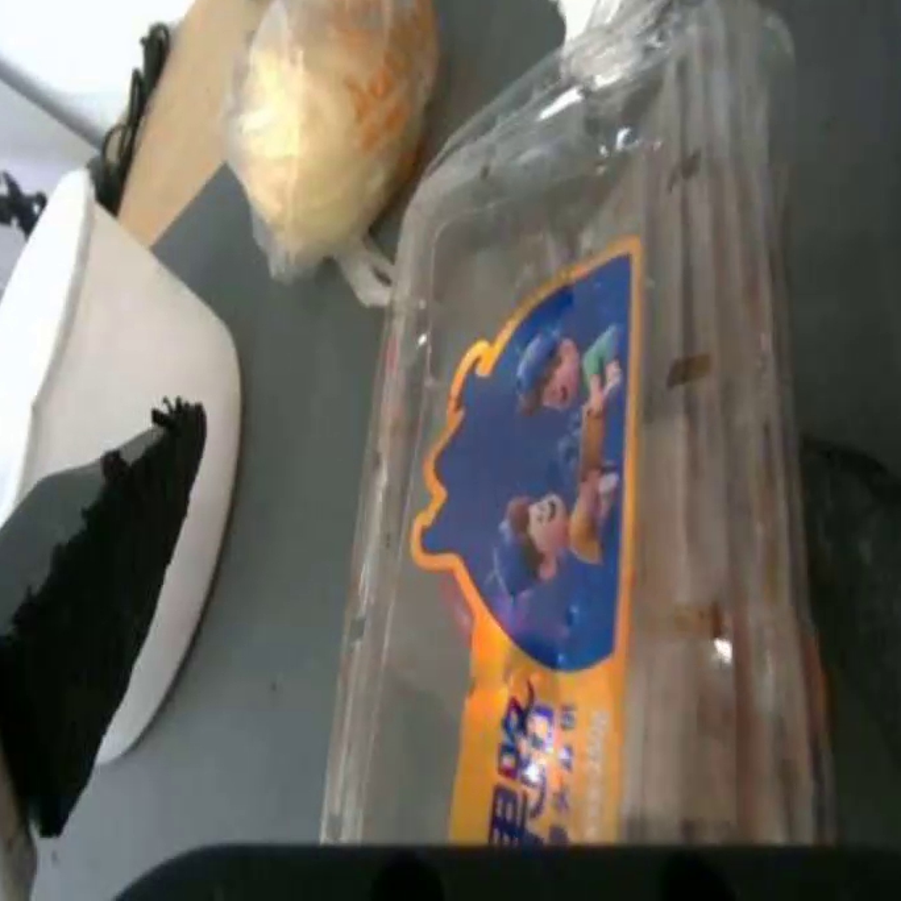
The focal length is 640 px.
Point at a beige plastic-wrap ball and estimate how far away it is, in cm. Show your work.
Pixel: (335, 75)
Edge pixels: (233, 88), (420, 133)
Size in pixels = √((420 - 233)² + (133 - 88)²) = 192 px
Real size ≈ 7.2 cm
Depth = focal length × real size / size in pixels = 640 × 7.2 / 192 = 24.0 cm
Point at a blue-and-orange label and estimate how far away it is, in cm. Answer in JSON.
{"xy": [528, 520], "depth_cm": 12.2}
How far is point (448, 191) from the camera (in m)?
0.170
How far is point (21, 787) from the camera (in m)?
0.077
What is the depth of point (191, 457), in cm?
12.1
